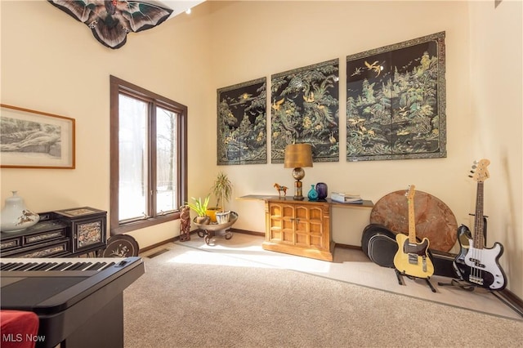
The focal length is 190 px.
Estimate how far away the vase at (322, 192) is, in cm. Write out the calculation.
Opposite edges: (321, 182), (321, 200)
Physical size ~ 27.9 cm
Size in the image = 200 - 182 = 18 px
Distance from the camera = focal length * physical size / size in the image = 190 * 27.9 / 18 = 294.5 cm
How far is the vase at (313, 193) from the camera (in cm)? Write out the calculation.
Opposite edges: (312, 184), (312, 201)
Physical size ~ 25.5 cm
Size in the image = 201 - 184 = 17 px
Distance from the camera = focal length * physical size / size in the image = 190 * 25.5 / 17 = 285.0 cm
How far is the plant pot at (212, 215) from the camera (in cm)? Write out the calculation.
Opposite edges: (213, 207), (213, 222)
Physical size ~ 28.7 cm
Size in the image = 222 - 207 = 15 px
Distance from the camera = focal length * physical size / size in the image = 190 * 28.7 / 15 = 363.5 cm
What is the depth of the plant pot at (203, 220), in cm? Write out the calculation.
Opposite edges: (194, 220), (210, 220)
Physical size ~ 28.3 cm
Size in the image = 210 - 194 = 16 px
Distance from the camera = focal length * physical size / size in the image = 190 * 28.3 / 16 = 336.1 cm
